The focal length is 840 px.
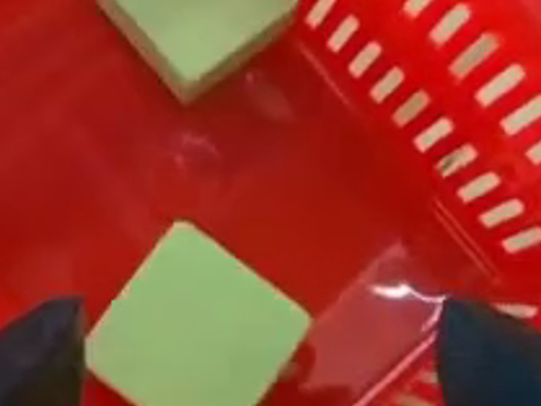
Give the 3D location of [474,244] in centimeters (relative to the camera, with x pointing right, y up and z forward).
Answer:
(4.3, -0.9, 18.2)

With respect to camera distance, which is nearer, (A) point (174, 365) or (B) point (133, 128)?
(A) point (174, 365)

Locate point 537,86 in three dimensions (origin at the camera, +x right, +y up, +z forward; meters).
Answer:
(0.045, 0.020, 0.145)

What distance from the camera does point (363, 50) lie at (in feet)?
0.573

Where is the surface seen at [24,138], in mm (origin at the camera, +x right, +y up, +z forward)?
(-52, 14, 174)

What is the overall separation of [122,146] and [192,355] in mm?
51

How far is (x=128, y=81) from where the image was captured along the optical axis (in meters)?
0.180

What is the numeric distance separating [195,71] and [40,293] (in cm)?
5.6

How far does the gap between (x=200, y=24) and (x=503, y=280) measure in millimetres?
83

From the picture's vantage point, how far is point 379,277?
0.182 metres

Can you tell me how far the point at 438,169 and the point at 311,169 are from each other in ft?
0.087

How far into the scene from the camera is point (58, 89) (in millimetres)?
177

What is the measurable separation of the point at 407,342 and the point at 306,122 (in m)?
0.052

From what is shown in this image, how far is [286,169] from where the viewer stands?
0.600 feet

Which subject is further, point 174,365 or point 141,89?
point 141,89

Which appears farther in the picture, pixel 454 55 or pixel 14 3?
pixel 14 3

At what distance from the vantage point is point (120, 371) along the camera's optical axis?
0.147m

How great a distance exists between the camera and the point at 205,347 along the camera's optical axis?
15.0cm

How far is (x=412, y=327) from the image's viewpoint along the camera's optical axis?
0.181m

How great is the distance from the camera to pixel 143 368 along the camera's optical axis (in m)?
0.147

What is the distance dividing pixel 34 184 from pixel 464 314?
101 millimetres
